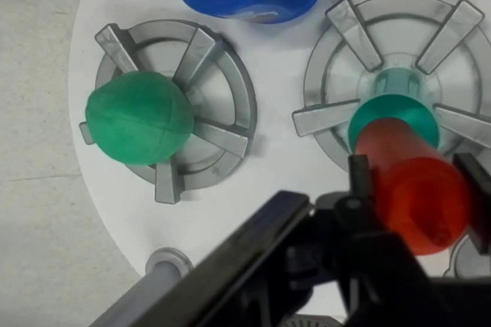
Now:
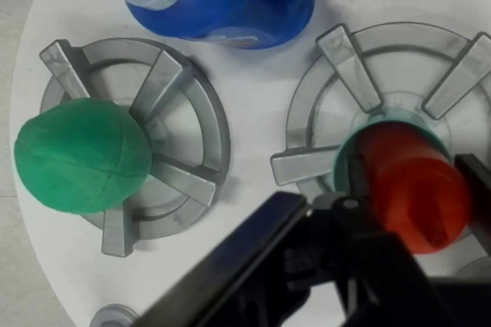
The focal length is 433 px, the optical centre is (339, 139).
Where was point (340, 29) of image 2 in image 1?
[345, 2]
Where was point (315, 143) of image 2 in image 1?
[328, 101]
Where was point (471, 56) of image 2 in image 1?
[454, 19]
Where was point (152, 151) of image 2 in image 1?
[193, 113]
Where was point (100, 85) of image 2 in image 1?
[145, 61]
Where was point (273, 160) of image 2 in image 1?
[294, 115]
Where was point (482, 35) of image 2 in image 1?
[462, 1]
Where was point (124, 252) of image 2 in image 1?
[173, 200]
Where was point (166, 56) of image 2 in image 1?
[202, 33]
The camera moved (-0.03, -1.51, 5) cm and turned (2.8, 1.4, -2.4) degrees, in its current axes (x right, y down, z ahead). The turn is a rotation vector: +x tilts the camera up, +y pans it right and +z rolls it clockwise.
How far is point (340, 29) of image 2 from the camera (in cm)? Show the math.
In image 1: (345, 2)
Lens distortion: small
Corrected for the turn = (345, 2) rotated by (-2.8, -1.4, 2.4) degrees = (340, 25)
Shift in y = 25 − 29 = -4 px, too small to triangulate
Depth ≈ 22.2 cm
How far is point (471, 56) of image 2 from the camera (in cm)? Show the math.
In image 1: (454, 19)
Lens distortion: small
Corrected for the turn = (454, 19) rotated by (-2.8, -1.4, 2.4) degrees = (446, 47)
Shift in x = 446 − 471 = -25 px
Pixels from centre = 446 − 339 = 107 px
Depth = (focal length × move right − pixels from centre × move ahead) ÷ shift = (433 × (-0.03) − 107 × 5) ÷ (-25) = (-12.99 − 535) ÷ (-25) = -547.99 ÷ (-25) = 21.9 cm
